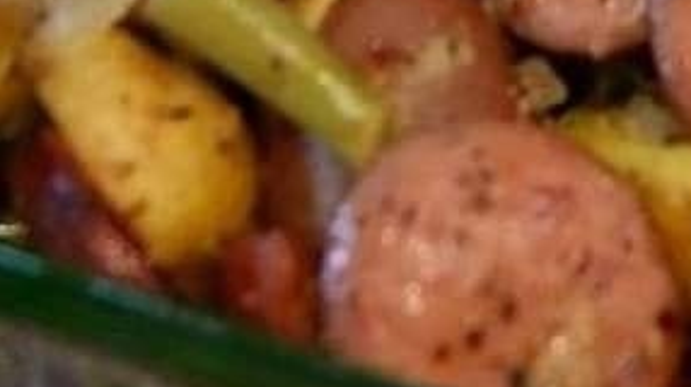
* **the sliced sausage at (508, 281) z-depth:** 361 millimeters.
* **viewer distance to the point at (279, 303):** 370 millimeters.
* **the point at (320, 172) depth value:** 384 millimeters.
